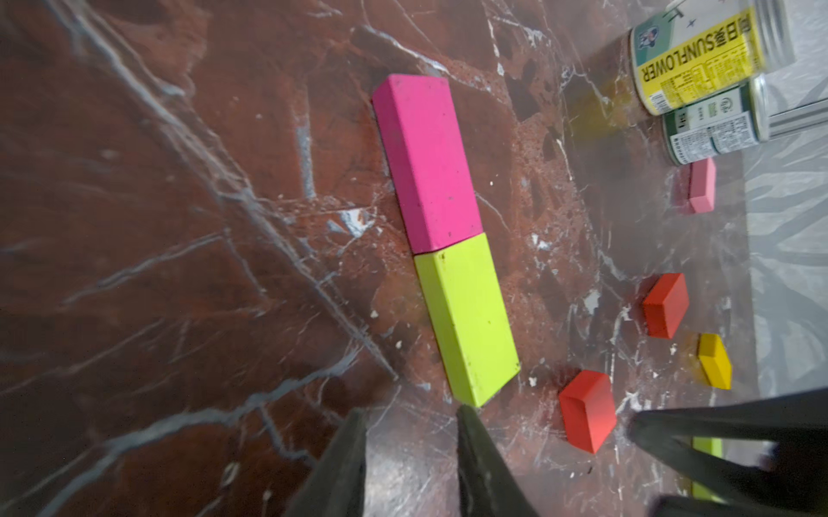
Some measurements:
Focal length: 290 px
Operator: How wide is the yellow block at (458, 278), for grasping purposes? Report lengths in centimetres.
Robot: approx. 3.2 centimetres
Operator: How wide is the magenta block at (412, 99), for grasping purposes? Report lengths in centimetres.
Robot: approx. 3.1 centimetres
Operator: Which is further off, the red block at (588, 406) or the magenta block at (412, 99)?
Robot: the red block
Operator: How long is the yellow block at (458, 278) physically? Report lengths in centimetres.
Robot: approx. 5.9 centimetres
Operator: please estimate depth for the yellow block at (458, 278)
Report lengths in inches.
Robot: approx. 4.4 inches
